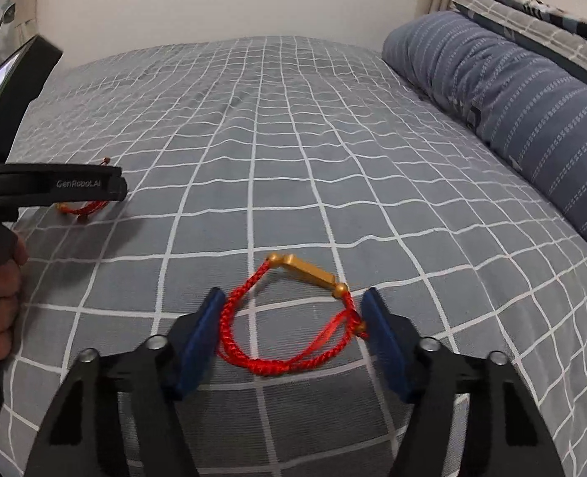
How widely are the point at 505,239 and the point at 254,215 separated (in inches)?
8.21

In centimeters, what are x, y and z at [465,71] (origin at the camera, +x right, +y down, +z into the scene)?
(36.0, -34.6, 35.8)

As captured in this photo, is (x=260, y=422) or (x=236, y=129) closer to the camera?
(x=260, y=422)

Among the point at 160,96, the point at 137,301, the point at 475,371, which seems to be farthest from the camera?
the point at 160,96

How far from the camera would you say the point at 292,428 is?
0.08 m

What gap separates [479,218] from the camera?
18.5cm

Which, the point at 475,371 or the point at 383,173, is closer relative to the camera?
the point at 475,371

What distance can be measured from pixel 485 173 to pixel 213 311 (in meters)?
0.35

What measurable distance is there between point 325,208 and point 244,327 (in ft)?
0.34

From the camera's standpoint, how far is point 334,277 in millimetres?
130

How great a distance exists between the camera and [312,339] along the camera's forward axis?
4.26 inches

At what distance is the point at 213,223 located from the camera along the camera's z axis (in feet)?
0.52

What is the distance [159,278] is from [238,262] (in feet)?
0.15

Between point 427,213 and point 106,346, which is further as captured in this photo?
point 427,213

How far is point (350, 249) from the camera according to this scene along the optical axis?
0.501 feet

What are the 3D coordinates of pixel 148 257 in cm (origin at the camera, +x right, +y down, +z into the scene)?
(-8.5, 1.2, 13.3)

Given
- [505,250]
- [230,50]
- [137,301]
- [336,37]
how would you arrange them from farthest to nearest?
[336,37]
[230,50]
[505,250]
[137,301]

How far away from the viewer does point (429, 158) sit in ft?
0.88

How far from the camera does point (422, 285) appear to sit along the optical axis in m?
0.13

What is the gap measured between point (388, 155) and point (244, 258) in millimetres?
203

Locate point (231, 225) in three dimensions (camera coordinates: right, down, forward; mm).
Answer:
(-39, -8, 158)

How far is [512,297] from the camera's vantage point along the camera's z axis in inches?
4.93

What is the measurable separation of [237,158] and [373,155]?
0.466 feet
